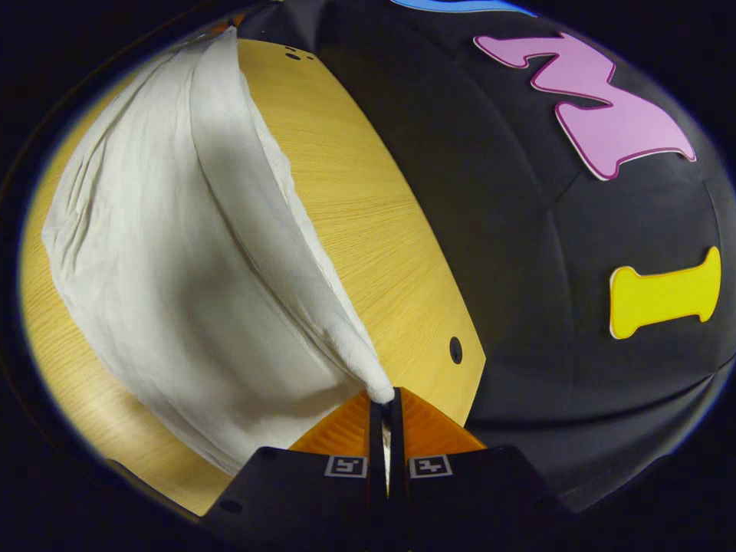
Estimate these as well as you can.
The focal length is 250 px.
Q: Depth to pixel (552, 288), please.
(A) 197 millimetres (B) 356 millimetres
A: (B)
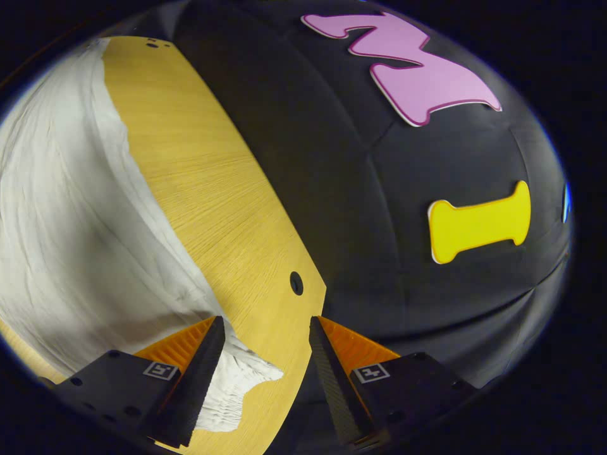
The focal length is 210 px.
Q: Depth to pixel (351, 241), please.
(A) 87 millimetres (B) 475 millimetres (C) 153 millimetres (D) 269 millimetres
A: (B)
